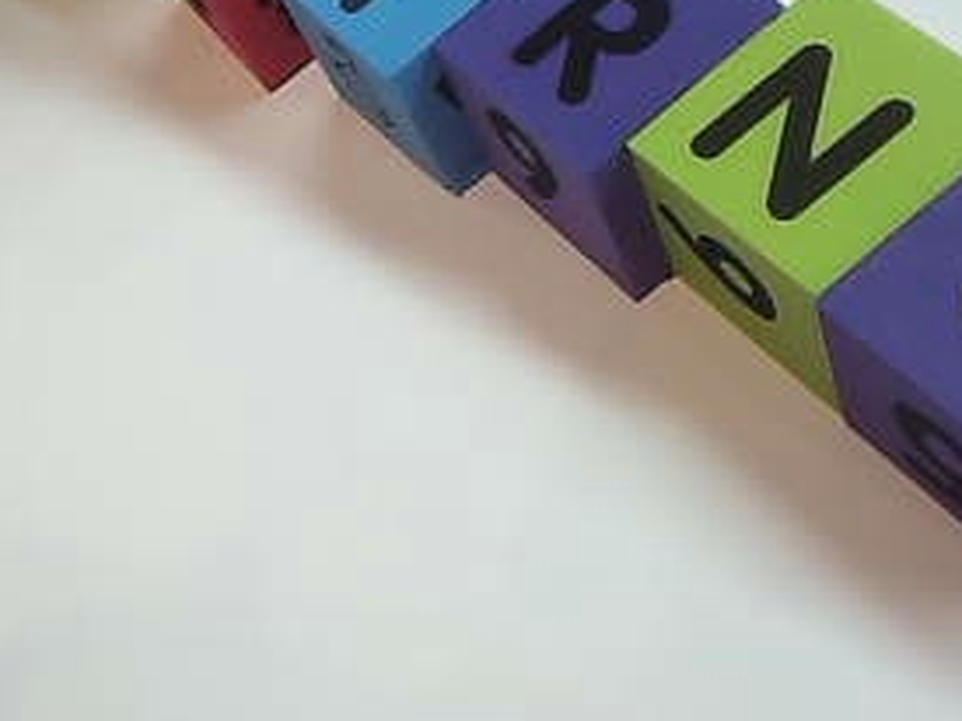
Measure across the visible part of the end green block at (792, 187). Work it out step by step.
Physical size ~ 6.4 cm
Edge pixels: (714, 304), (903, 22)
Apparent size = sqrt((903 - 714)**2 + (304 - 22)**2) = 339 px
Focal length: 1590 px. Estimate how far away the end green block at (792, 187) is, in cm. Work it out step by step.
Depth = focal length * physical size / apparent size = 1590 * 6.4 / 339 = 30.0 cm
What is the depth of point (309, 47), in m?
0.41
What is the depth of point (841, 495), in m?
0.30
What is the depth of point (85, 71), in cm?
44.2
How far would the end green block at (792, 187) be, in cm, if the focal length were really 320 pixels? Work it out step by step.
Depth = focal length * physical size / apparent size = 320 * 6.4 / 339 = 6.0 cm
